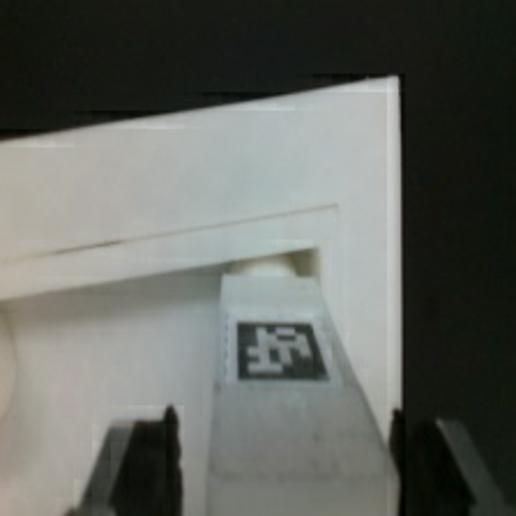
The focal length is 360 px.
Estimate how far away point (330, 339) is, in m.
0.085
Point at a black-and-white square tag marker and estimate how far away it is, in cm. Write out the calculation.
Location: (266, 351)
Opposite edges: (238, 351), (319, 351)
Span in the image = 319 − 238 = 81 px
Real span ≈ 1.8 cm
Distance from the camera = focal length × real span ÷ span in the image = 360 × 1.8 ÷ 81 = 8.0 cm
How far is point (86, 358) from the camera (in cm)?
14.6
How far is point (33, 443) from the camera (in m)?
0.150
